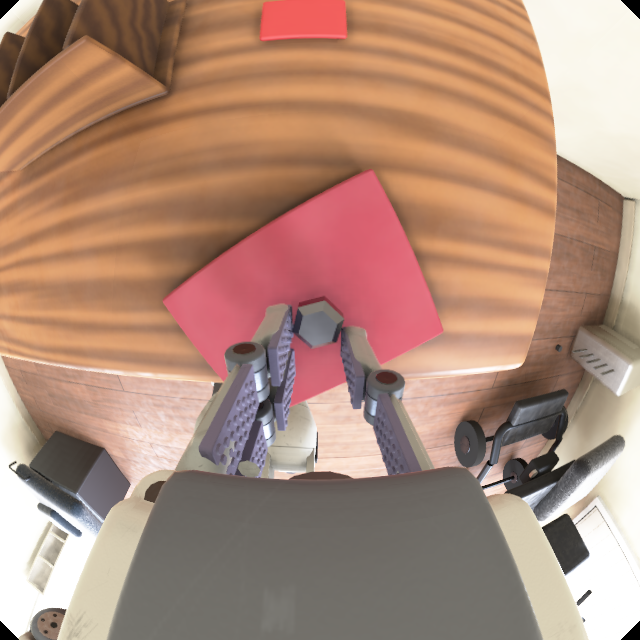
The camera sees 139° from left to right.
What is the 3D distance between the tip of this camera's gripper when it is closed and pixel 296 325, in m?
0.02

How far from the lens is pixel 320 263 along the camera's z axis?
153 millimetres

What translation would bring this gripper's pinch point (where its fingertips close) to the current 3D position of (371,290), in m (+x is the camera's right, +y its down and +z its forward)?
(0.033, -0.037, 0.029)

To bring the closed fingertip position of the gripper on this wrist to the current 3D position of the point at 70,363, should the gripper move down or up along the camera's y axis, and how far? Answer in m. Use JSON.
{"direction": "down", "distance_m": 0.031}

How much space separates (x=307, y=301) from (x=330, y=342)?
2.4 centimetres

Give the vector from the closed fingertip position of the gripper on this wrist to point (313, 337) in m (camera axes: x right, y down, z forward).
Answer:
(-0.002, -0.010, 0.003)

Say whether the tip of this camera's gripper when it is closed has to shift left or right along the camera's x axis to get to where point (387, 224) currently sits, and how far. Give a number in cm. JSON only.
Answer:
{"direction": "right", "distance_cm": 4.1}

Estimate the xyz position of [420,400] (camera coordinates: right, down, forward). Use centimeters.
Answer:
(48.8, 39.1, 118.2)

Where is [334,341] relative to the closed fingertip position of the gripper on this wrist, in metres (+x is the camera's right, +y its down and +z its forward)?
(0.009, -0.008, 0.006)

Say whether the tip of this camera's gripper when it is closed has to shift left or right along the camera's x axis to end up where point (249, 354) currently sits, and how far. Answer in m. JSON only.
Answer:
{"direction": "left", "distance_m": 0.023}

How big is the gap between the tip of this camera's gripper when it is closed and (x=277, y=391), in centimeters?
2.9

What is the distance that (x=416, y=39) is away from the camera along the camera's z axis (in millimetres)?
104

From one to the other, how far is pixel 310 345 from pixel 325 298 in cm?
2.6

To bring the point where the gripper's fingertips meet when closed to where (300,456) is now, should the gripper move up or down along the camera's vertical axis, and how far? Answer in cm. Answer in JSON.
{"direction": "down", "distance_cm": 22.8}

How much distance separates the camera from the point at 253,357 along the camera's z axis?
87 mm

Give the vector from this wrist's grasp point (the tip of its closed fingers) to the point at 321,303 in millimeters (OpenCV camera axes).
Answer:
(2, -27, -1)

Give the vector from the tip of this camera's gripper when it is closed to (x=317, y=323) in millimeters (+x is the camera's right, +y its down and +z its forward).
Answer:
(0, -17, 0)

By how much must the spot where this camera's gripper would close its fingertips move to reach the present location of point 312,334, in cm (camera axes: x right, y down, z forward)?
(-0.3, -1.2, 0.2)

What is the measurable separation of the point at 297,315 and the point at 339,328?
0.02m

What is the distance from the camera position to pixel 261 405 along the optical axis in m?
0.10
